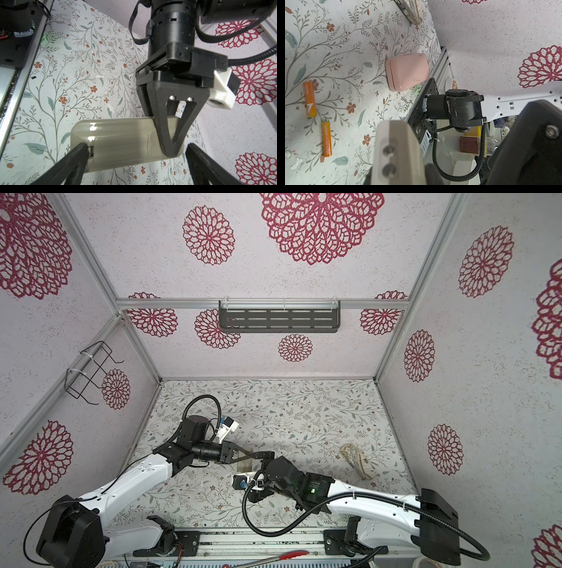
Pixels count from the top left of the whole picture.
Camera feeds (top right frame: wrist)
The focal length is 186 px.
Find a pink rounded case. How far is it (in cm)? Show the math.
Position in the image: (407, 72)
Edge pixels: (404, 55), (410, 87)
Size in pixels = sqrt((410 - 404)**2 + (87 - 55)**2) = 33 px
Actual size ~ 7.0 cm
Distance from the camera = focal length * actual size / size in pixels = 186 * 7.0 / 33 = 39.5 cm
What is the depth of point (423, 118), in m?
0.495
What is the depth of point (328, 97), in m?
0.270
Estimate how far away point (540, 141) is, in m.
0.113
